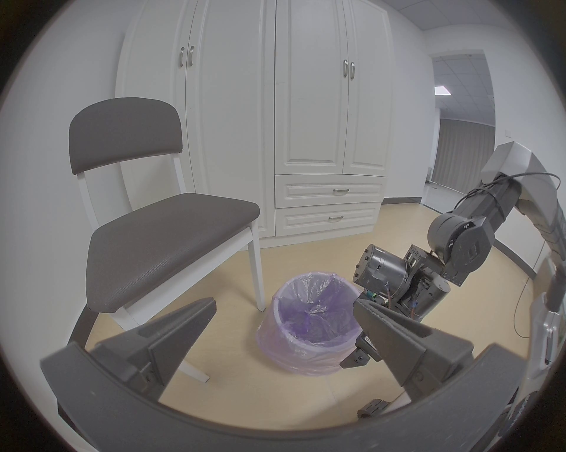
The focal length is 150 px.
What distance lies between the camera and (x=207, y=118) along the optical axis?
543 mm

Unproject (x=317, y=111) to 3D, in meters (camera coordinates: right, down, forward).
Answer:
(0.176, -0.575, 0.636)

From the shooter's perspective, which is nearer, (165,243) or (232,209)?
(165,243)

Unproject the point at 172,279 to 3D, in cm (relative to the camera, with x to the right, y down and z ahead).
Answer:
(-18.1, 8.7, 20.9)

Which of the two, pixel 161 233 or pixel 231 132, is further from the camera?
pixel 231 132

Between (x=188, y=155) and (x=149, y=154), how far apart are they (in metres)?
0.25

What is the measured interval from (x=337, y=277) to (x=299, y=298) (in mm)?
123

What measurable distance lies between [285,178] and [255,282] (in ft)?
1.73

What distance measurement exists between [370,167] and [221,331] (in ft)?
3.80

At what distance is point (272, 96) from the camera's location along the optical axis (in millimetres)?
561

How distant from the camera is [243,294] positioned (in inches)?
25.06

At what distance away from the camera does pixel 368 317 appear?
71 millimetres

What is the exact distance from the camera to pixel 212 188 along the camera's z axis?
0.70 m

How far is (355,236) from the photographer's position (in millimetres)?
1075

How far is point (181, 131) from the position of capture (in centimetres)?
43.8

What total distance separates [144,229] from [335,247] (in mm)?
956

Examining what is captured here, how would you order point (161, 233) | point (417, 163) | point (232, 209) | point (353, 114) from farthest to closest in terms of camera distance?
point (417, 163) > point (353, 114) > point (232, 209) > point (161, 233)

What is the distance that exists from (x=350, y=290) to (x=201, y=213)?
0.43 metres

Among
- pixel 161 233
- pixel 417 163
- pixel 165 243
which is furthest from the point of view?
pixel 417 163

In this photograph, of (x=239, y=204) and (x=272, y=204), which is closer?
(x=239, y=204)

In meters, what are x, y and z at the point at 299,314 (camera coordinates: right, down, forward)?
(0.046, 0.239, 0.380)

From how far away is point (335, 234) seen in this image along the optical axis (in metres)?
1.03

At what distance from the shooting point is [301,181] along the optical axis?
790 millimetres
